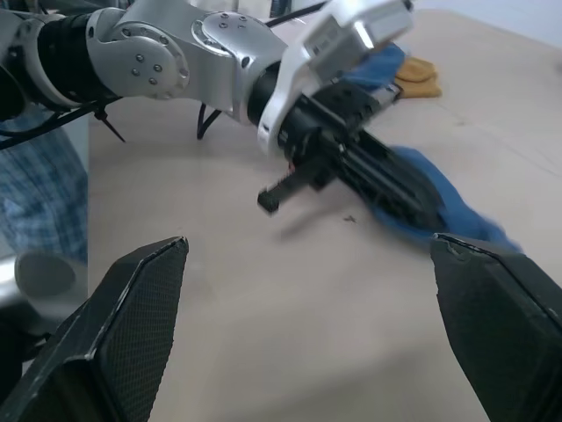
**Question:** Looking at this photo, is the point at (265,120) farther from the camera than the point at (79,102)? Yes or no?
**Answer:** no

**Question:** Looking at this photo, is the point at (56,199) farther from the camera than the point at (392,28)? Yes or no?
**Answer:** yes

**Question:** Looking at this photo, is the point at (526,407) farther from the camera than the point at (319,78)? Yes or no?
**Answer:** no

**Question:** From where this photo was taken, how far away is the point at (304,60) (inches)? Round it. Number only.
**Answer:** 7

